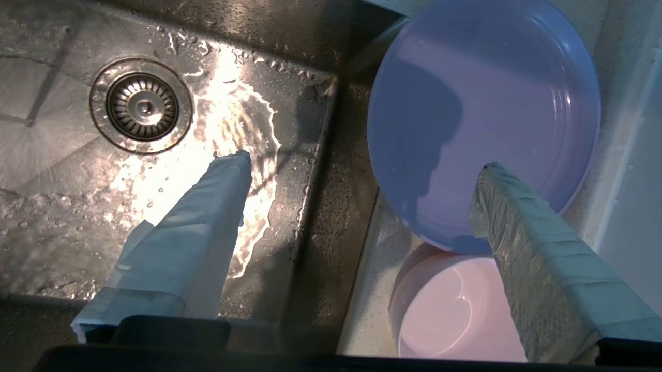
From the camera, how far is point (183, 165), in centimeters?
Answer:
That's 45.6 centimeters.
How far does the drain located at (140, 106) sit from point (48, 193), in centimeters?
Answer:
That's roughly 16.0 centimeters.
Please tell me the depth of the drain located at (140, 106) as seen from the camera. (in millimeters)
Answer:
The camera is 432 millimeters from the drain located at (140, 106).
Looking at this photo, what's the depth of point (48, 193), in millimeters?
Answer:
About 421 millimeters.
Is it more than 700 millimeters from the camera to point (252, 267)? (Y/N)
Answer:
N
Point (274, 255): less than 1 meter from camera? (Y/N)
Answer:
Y
